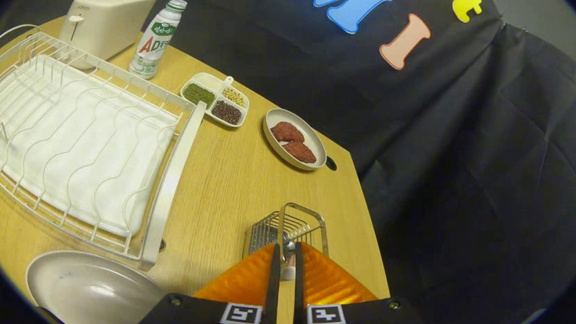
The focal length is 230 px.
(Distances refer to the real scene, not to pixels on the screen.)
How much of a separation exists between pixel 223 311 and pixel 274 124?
56.4 cm

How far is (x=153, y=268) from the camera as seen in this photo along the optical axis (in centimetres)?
20.3

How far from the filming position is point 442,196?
2.679 ft

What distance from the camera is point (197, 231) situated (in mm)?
280

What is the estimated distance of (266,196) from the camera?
41.9cm

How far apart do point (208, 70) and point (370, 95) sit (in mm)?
657

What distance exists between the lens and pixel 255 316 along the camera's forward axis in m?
0.062

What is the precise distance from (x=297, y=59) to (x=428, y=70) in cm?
61.3

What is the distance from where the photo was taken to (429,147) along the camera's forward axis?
3.057ft

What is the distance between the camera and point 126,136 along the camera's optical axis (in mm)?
273

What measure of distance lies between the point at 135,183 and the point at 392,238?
1075 mm

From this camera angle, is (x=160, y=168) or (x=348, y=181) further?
(x=348, y=181)

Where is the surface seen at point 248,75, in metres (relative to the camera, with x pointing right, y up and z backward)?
(-0.143, 0.353, -0.751)

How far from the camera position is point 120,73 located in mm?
249

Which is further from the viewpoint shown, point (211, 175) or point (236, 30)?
point (236, 30)

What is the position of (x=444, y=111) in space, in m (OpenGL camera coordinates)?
(0.754, 0.277, -0.875)

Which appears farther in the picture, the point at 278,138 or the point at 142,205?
the point at 278,138
